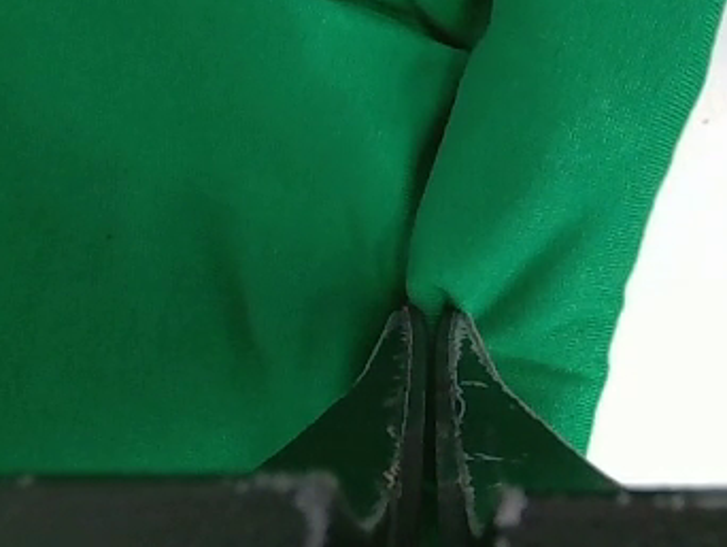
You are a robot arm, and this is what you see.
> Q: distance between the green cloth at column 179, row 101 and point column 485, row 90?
51 millimeters.
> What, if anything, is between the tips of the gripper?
The gripper is pinching a fold of green cloth.
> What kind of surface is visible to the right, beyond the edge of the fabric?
a plain white surface
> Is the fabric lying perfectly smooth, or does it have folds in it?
It has folds and creases in it.
